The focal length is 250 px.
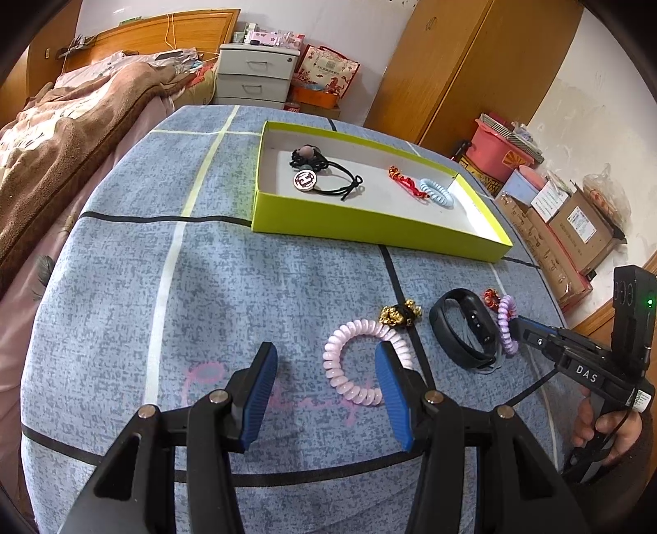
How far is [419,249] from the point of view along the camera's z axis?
21.3cm

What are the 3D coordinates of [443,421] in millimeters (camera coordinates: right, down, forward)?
(36, 43, 63)

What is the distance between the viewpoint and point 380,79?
4.303 feet

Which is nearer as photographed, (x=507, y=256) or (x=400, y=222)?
(x=400, y=222)

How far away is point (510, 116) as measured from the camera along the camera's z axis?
784 mm

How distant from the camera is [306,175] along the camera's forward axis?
0.700ft

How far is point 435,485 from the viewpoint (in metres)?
0.041

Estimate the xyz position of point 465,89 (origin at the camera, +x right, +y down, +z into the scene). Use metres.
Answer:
(0.612, -0.841, 0.724)

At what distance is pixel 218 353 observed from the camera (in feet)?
0.388

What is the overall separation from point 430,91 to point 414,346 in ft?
3.990

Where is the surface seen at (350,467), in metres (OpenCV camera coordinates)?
(0.012, 0.090, 0.099)

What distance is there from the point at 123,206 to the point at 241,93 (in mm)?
1249

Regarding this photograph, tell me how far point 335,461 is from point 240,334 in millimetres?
83

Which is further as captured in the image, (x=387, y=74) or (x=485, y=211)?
(x=387, y=74)

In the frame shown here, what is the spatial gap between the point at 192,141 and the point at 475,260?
13.65 inches

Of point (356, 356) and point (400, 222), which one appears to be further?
point (400, 222)

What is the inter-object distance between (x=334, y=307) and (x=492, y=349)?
5.04 inches

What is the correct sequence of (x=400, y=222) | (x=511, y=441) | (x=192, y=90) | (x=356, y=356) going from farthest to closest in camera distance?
1. (x=192, y=90)
2. (x=400, y=222)
3. (x=356, y=356)
4. (x=511, y=441)

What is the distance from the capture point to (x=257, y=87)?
957 millimetres

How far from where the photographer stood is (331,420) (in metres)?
0.114

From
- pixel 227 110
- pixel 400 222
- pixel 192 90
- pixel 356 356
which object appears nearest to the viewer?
pixel 356 356

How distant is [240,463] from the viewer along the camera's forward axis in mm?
89

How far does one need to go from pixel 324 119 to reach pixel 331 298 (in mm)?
345
